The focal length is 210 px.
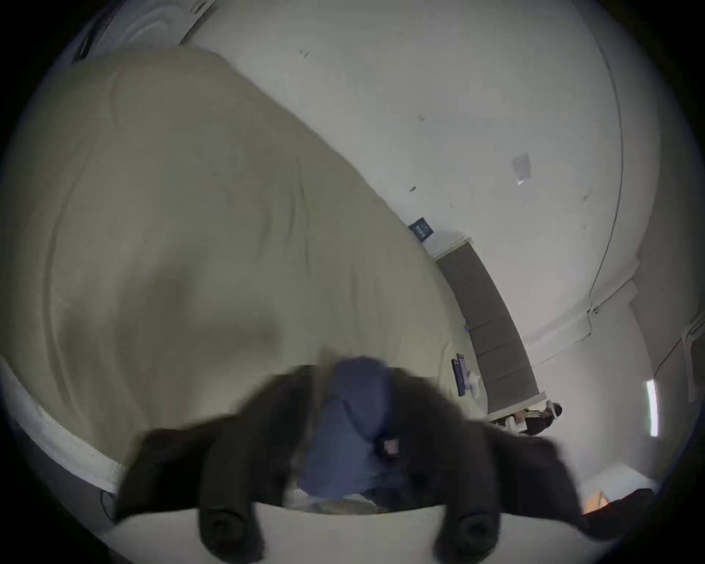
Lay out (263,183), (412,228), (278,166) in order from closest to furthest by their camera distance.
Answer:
(263,183) < (278,166) < (412,228)

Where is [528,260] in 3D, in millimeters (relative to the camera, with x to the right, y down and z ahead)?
(1896, -237, 1717)

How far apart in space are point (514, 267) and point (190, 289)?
2472 mm

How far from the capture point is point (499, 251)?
159.9 cm

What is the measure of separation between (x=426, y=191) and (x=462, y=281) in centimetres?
62.6

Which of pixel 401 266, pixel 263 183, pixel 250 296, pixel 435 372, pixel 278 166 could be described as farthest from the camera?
pixel 401 266

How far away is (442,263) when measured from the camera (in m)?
1.441

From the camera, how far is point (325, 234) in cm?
38.7

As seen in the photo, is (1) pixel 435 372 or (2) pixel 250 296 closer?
(2) pixel 250 296

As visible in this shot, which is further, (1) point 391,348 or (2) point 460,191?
(2) point 460,191

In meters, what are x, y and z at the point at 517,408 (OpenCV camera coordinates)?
(0.817, 0.624, 0.691)

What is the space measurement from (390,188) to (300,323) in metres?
1.133

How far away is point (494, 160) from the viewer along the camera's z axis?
97.6cm

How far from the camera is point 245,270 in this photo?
8.38 inches

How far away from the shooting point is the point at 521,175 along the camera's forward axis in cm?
102.8

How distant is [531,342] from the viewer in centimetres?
322.0

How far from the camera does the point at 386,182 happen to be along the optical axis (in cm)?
111.9

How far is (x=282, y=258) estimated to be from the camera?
0.881 feet

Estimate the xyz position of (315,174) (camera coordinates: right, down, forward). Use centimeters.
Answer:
(-9.9, -29.0, 50.5)

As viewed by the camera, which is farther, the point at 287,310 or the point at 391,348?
the point at 391,348

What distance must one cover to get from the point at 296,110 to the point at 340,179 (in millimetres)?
536

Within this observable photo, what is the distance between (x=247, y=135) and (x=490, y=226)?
1.690 m

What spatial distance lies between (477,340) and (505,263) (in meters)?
1.213
